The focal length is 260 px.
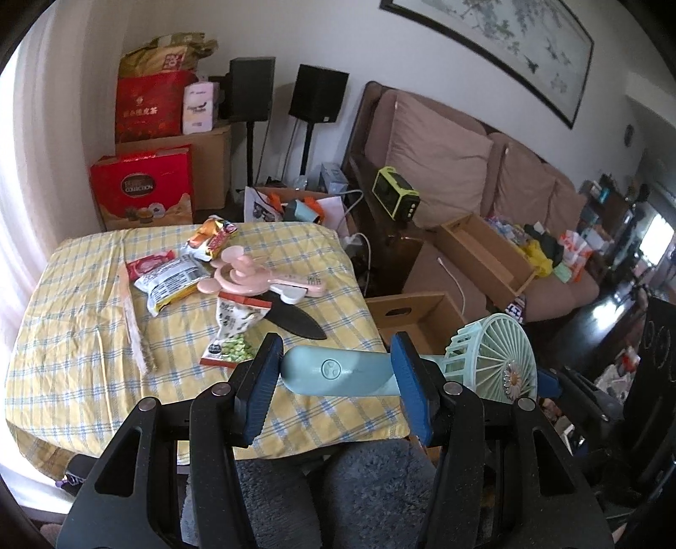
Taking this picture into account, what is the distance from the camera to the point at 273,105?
921mm

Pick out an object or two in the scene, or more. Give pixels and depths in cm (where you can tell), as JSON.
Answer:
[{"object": "checked tablecloth", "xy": [85, 338]}, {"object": "handheld fan", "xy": [380, 372], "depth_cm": 11.6}]

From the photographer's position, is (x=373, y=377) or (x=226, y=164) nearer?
(x=373, y=377)

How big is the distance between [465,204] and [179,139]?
1.07 m

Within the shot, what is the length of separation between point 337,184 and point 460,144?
551mm

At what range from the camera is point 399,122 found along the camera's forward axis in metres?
0.85

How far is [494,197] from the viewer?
1.13 m

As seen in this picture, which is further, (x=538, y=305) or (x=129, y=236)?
(x=538, y=305)

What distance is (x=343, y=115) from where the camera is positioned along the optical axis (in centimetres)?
101.8

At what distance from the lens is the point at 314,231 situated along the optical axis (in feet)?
1.60

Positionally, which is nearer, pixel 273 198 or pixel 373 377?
pixel 373 377

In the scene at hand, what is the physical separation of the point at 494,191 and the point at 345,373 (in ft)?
4.52

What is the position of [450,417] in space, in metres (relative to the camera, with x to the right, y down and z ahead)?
(0.035, 0.044, 0.064)

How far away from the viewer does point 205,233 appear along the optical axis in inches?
14.27

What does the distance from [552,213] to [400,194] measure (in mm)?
1385

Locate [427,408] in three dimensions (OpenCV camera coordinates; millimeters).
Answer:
(28, 41, 67)

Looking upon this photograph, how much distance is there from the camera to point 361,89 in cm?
94.1

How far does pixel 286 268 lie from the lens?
405 millimetres
